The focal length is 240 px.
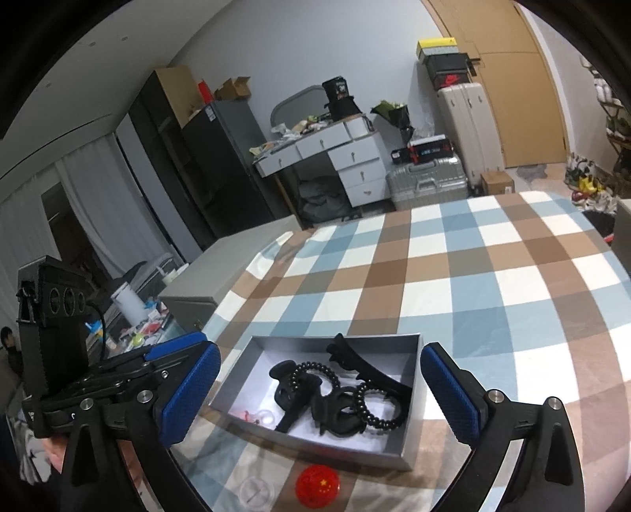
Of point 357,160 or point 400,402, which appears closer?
point 400,402

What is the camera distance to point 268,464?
18.0 centimetres

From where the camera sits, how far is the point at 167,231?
8.992 ft

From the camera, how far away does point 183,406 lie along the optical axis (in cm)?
6.7

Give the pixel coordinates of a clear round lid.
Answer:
[256,490]

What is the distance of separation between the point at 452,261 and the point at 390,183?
117.6 cm

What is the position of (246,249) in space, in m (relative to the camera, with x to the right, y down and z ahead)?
(-0.200, -0.065, 0.623)

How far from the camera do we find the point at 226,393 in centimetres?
21.2

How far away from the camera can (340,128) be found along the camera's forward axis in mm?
1417

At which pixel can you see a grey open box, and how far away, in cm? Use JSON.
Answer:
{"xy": [315, 445], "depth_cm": 13.3}

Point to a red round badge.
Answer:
(317, 483)

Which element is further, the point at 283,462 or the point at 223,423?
the point at 223,423

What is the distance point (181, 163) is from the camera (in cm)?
208.1

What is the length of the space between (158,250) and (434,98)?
3.630 m

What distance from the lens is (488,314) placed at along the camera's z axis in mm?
218

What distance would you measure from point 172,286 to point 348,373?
0.691 metres

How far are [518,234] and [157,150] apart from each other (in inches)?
122.11

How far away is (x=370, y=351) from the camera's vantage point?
203 mm

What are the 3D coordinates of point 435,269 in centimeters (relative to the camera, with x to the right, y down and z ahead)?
(16.1, -0.5, 31.8)

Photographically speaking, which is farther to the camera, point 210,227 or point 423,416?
point 210,227
